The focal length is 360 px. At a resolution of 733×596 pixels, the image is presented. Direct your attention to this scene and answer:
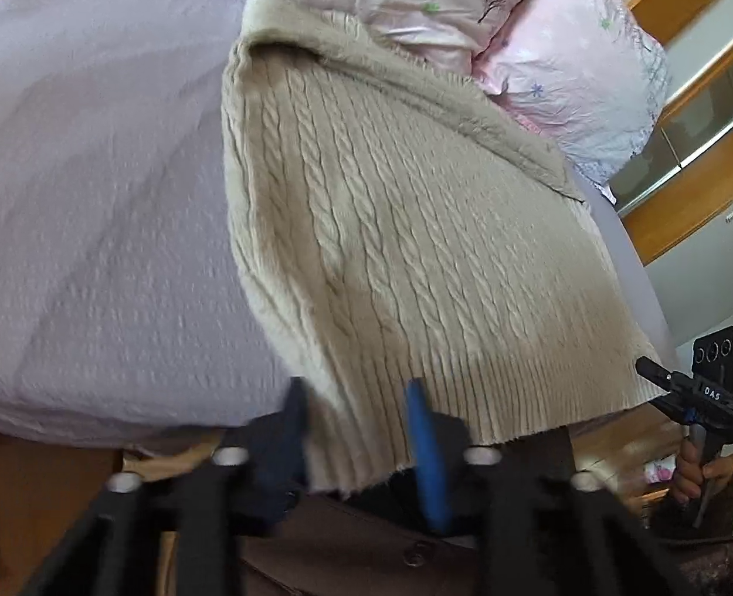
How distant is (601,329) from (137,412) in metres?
0.359

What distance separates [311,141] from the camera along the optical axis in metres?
0.197

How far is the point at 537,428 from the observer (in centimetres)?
17.6

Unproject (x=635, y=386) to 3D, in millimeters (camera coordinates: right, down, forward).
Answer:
(274, 87, 283)

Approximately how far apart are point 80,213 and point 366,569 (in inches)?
12.37

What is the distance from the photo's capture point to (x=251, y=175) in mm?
152

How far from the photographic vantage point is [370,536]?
259 millimetres

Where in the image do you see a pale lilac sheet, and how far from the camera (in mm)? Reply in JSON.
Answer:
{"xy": [67, 182], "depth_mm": 106}

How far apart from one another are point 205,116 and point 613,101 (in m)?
0.660

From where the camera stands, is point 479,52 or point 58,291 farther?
point 479,52

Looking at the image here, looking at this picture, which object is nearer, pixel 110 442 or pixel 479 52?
pixel 110 442

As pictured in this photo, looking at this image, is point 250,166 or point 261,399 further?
point 250,166

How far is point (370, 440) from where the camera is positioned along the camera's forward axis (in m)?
0.120

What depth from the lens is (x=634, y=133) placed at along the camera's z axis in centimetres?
51.8

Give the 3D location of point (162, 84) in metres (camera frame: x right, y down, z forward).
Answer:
(-0.122, -0.131, 0.166)

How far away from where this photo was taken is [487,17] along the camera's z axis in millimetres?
383

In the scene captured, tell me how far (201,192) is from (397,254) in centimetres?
9.9

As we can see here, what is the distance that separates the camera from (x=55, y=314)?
0.278ft
